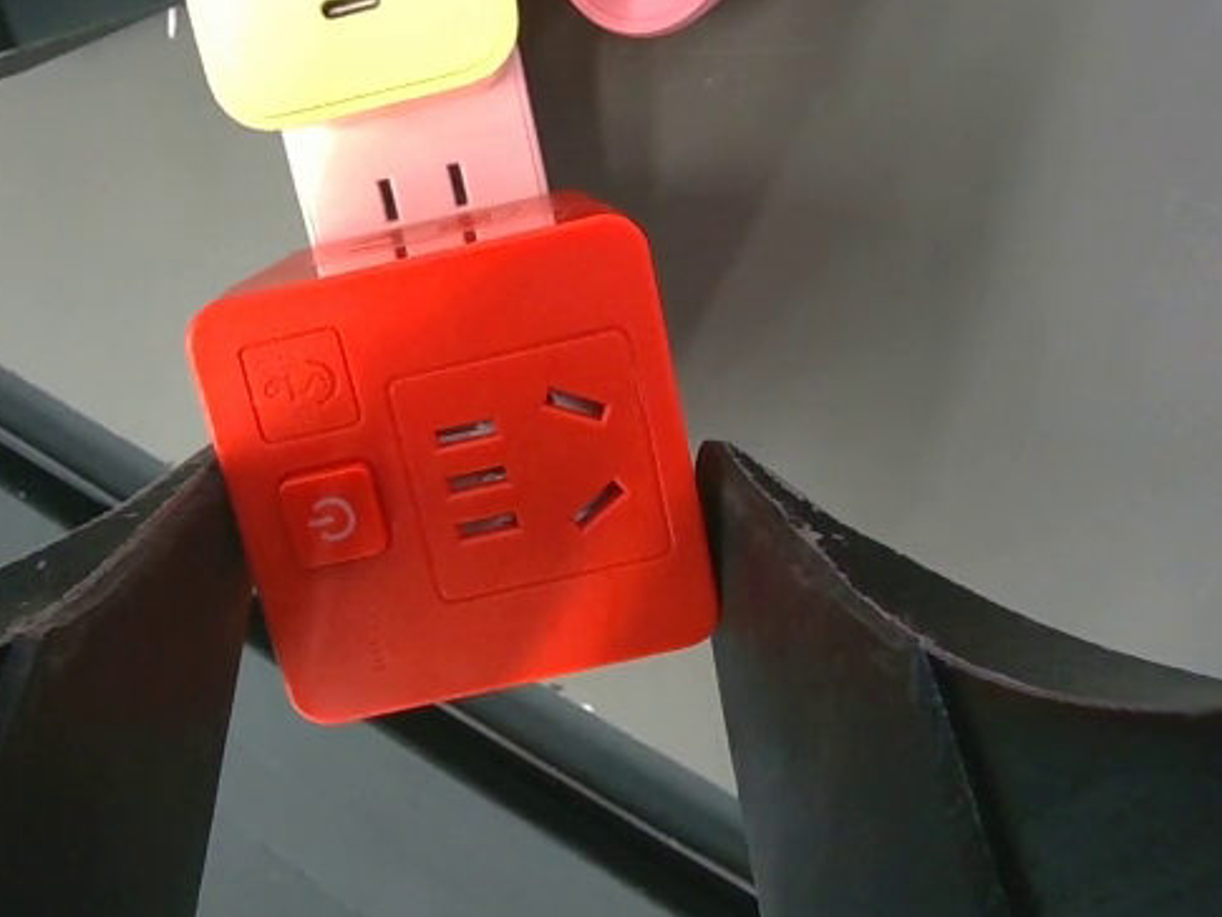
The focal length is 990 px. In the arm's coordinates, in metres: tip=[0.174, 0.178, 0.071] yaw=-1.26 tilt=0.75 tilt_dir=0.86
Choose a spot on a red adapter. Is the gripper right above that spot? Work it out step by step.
Red adapter: at (447, 421)
Going straight down, the gripper lands at: (481, 462)
Gap right in the image ≈ 0.007 m (as if seen from straight overhead; perspective puts the point's pixel left of the landing spot)
Gap up in the image ≈ 0.016 m
Image right, in the arm's axes = (cos(yaw), sin(yaw)) = (cos(-1.26), sin(-1.26)) = (0.306, -0.952)
Image up, in the arm's axes = (-sin(yaw), cos(yaw)) = (0.952, 0.306)
Move = gap right × image right + gap up × image up = 0.007 × (0.306, -0.952) + 0.016 × (0.952, 0.306) = (0.017, -0.002) m
New position = tip + move = (0.174, 0.178) + (0.017, -0.002) = (0.191, 0.176) m
Distance to move = √(0.017² + (-0.002)²) = 0.017 m
Lined up (within 0.02 m)? 0.017 < 0.02, so yes
